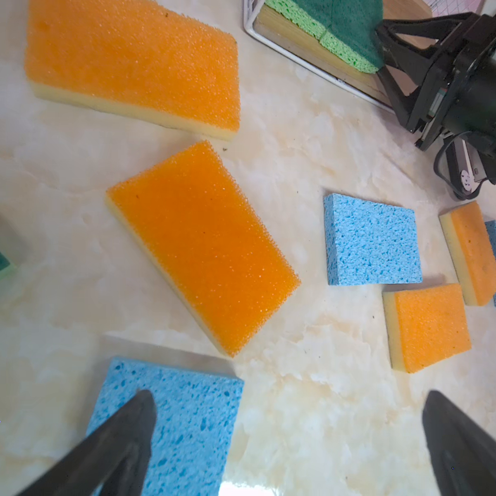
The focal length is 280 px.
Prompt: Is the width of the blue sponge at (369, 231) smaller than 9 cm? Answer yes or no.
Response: Yes

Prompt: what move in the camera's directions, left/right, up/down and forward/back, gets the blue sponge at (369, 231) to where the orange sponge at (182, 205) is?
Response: Left by 14.1 cm, up by 1.0 cm, back by 9.3 cm

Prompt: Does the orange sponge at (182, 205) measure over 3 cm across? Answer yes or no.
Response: Yes

